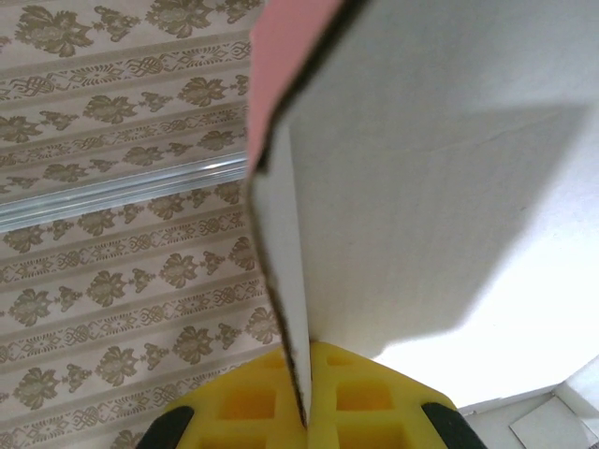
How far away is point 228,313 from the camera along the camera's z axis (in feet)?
2.25

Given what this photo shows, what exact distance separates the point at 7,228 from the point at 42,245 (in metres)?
0.08

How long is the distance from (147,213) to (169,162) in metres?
0.11

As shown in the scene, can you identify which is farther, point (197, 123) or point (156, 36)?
point (197, 123)

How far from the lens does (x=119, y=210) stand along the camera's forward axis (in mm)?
726

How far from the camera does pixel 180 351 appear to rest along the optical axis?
661 millimetres

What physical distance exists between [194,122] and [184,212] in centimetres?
20.1

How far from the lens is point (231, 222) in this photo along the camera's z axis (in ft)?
2.42

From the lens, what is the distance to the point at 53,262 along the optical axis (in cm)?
68.8

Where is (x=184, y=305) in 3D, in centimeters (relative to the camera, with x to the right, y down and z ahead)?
(-22.0, 15.2, 68.4)

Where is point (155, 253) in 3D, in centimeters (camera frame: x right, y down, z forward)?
(-28.4, 5.8, 70.7)

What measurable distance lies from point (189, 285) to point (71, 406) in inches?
10.96

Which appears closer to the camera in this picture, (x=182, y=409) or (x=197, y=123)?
(x=182, y=409)

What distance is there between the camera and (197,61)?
0.48 m

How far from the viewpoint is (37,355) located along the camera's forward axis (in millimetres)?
641

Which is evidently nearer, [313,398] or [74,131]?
[313,398]

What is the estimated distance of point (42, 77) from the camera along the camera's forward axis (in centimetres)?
44.0

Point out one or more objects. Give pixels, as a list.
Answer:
- box [440, 187]
